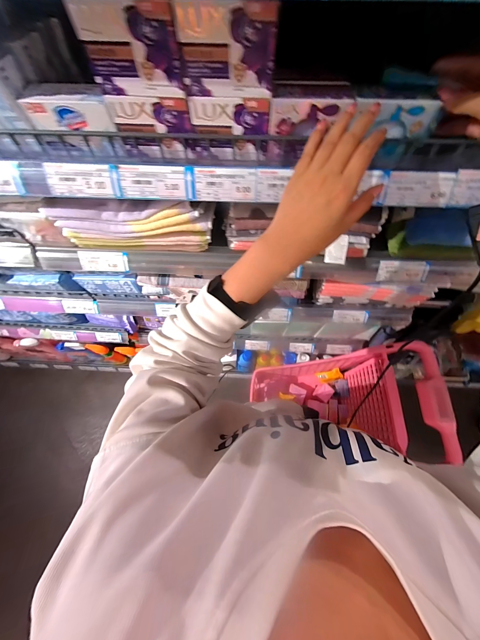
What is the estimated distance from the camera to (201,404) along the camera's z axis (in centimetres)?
27.7

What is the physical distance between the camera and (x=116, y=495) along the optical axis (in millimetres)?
165

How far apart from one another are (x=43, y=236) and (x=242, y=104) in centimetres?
42.7

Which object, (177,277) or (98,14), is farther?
(177,277)

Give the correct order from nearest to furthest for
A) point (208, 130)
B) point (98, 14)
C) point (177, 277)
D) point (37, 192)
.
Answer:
point (98, 14)
point (208, 130)
point (37, 192)
point (177, 277)

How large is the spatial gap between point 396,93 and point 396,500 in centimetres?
39.8

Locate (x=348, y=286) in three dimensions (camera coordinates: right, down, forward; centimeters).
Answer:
(25.7, -7.9, 57.2)

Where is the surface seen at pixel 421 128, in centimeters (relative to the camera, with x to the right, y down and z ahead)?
(20.9, -22.0, 27.9)

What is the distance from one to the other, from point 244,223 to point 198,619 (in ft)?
1.413

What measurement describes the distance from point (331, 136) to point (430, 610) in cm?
35.9

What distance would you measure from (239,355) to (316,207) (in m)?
0.924

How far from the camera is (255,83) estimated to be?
249 millimetres

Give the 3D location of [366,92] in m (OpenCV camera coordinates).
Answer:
(0.139, -0.250, 0.266)

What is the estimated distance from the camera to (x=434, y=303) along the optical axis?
0.707 m

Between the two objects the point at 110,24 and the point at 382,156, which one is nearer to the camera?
the point at 110,24

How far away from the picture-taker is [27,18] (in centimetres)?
28.0

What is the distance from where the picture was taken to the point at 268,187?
32.1cm

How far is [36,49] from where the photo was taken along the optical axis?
0.934 feet

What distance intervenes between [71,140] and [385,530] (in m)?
0.506

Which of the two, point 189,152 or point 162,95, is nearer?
point 162,95

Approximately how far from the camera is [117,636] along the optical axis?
0.382 feet

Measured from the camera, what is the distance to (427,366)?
719 millimetres

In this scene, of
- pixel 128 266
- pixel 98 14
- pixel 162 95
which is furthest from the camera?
pixel 128 266
